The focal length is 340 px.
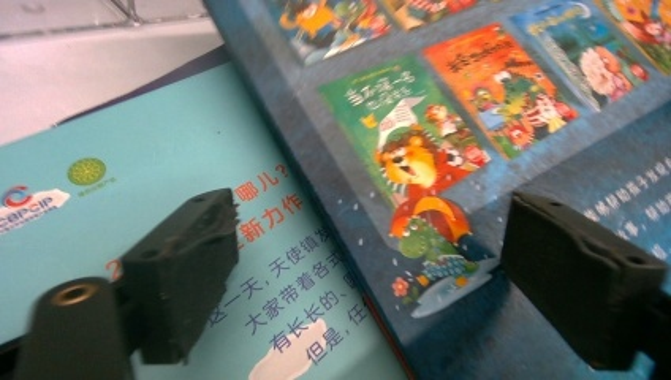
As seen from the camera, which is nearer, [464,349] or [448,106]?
[464,349]

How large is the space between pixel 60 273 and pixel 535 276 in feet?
0.388

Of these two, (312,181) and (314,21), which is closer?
(312,181)

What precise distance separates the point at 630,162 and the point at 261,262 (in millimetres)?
136

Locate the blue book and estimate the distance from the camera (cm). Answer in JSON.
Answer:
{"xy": [491, 119], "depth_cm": 12.4}

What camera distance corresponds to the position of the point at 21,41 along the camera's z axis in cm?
16.5

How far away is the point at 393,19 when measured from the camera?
0.137 meters

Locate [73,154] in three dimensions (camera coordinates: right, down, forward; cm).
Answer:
(-8.2, -1.1, 10.6)

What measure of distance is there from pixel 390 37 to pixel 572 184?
0.085 m

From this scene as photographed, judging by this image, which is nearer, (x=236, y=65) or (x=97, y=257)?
(x=97, y=257)

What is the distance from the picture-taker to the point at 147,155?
0.111 metres

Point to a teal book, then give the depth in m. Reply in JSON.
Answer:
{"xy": [143, 157], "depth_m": 0.111}

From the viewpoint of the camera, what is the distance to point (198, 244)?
70 millimetres

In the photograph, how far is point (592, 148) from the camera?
0.410 ft

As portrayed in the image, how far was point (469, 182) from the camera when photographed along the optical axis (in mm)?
113

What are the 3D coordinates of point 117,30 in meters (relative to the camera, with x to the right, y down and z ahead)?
(-0.124, -0.091, 0.194)

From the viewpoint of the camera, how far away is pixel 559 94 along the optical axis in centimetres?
13.3

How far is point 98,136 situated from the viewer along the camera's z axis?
0.111 metres

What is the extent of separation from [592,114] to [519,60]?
3.4 centimetres
